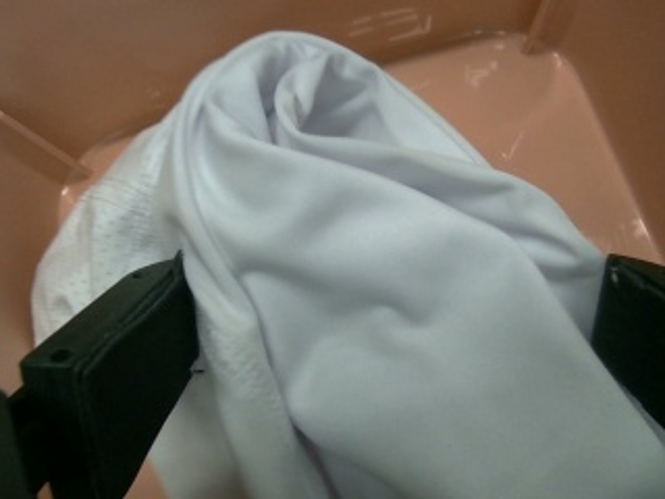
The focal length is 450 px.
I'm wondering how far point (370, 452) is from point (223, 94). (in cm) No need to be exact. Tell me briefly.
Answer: I get 6 centimetres.
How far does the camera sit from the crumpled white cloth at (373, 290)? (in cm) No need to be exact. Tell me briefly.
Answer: I'd estimate 7 centimetres.
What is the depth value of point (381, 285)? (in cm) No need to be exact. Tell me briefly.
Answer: Roughly 7 centimetres.
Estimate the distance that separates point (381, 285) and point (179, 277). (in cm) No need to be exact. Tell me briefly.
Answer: 4 centimetres or so.
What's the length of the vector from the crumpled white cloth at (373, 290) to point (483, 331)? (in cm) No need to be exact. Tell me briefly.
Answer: 2 centimetres or so.
